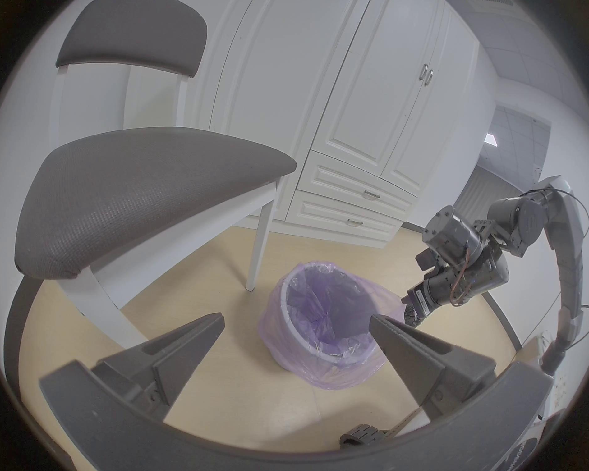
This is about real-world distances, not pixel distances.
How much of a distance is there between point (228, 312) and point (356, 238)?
83.2 cm

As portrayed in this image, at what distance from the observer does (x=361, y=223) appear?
35.62 inches

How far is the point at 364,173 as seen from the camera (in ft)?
2.336

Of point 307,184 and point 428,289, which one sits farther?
point 307,184

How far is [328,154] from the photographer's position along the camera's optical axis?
63.7 cm

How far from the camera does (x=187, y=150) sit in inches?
5.87

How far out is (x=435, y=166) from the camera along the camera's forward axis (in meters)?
0.737

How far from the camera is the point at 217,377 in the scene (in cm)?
28.6

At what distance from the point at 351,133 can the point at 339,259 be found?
616 mm

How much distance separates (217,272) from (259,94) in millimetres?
656

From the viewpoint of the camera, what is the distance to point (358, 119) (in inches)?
21.96

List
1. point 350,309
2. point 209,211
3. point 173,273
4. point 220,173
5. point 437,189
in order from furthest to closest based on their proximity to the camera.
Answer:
point 437,189
point 173,273
point 350,309
point 209,211
point 220,173

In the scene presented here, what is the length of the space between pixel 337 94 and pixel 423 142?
55.1cm

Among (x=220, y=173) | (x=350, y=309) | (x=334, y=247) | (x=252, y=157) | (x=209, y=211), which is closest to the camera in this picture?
(x=220, y=173)

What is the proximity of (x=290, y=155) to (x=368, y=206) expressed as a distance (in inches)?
19.81

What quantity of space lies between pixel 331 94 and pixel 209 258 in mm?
787

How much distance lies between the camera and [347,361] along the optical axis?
0.703 ft

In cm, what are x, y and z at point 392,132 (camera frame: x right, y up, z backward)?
(45.5, 48.3, -60.4)

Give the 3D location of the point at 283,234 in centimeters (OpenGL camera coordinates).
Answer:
(-6.0, 0.4, -86.5)

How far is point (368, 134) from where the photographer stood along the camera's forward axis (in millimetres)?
604

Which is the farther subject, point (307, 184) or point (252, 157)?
point (307, 184)

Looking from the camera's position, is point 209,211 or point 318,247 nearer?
point 209,211

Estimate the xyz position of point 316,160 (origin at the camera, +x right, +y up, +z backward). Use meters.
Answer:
(0.093, 0.317, -0.644)
